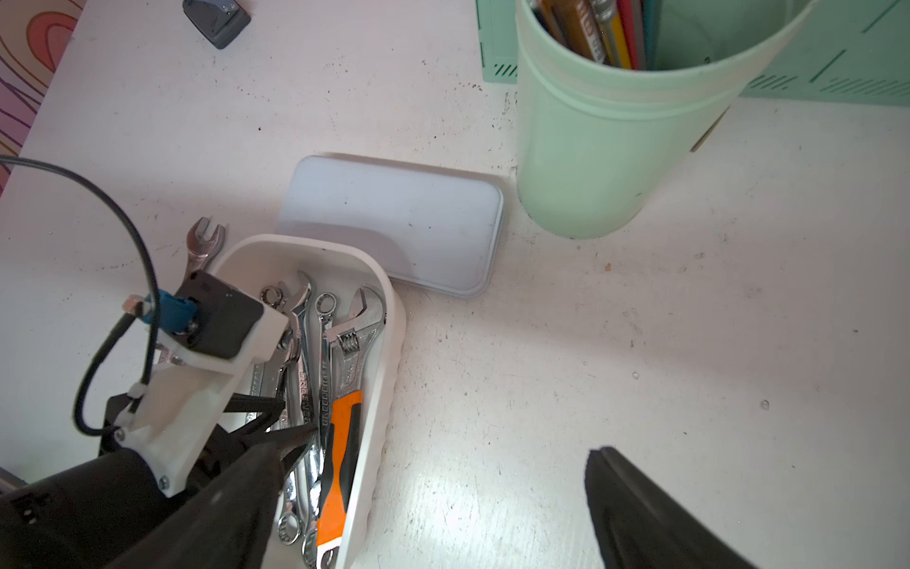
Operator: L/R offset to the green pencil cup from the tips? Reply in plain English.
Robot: 2.9 in to the right to line up with the green pencil cup.
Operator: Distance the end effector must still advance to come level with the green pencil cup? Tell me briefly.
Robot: About 3.7 in.
